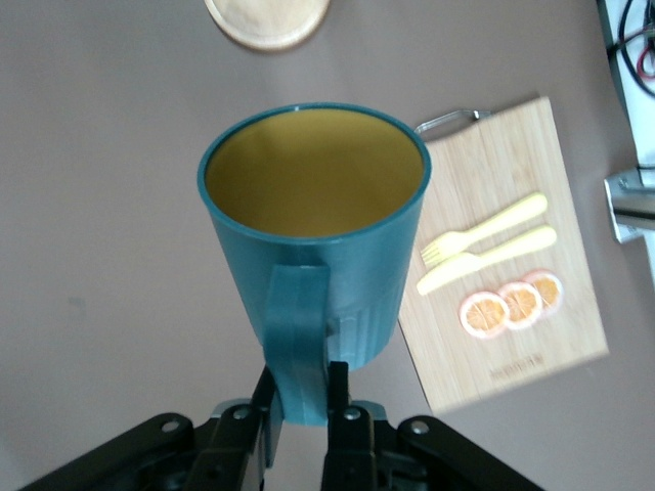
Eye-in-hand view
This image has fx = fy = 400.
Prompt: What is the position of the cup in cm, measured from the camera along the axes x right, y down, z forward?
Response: (-1.0, -3.4, 22.0)

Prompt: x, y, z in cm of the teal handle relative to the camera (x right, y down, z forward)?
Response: (-1.1, 2.1, 11.7)

